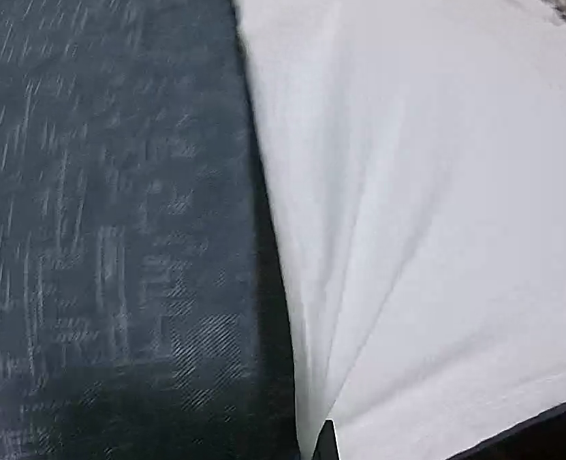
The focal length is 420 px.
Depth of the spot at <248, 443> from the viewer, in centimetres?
about 15.3 cm

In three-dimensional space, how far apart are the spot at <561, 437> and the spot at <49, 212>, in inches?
about 25.4 in

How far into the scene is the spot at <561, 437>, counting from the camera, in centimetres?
about 44.8 cm

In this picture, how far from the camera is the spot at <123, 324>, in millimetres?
about 151 mm

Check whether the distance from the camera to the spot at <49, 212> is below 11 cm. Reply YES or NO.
NO

